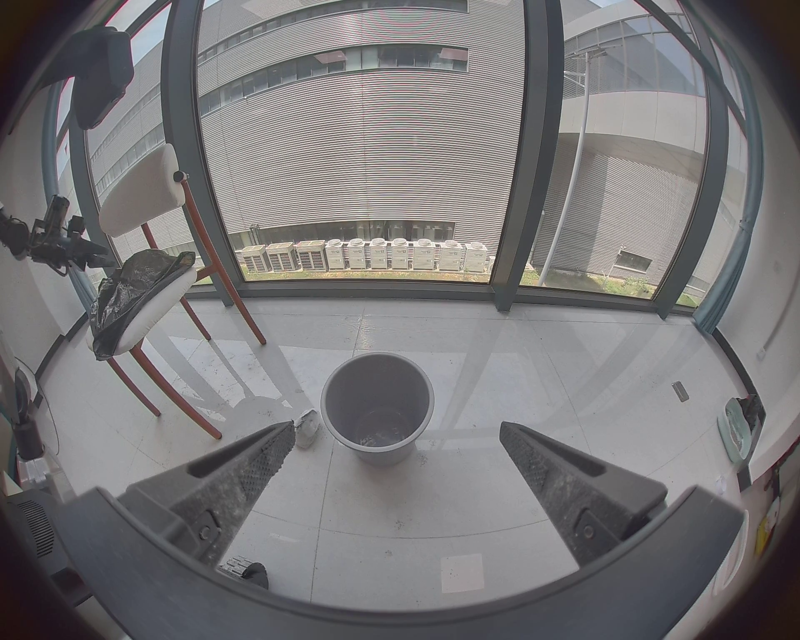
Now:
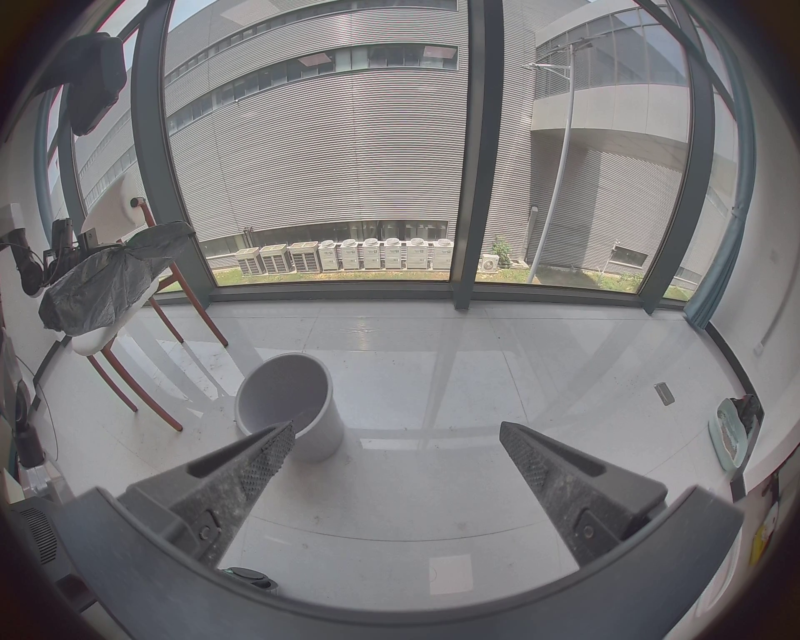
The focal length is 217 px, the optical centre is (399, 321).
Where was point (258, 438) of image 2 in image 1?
on the gripper
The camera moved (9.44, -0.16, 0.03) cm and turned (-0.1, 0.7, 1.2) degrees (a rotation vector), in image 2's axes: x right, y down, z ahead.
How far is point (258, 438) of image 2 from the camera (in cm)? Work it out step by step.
In image 1: it moves with the camera, so can't triangulate
Depth ≈ 6.7 cm
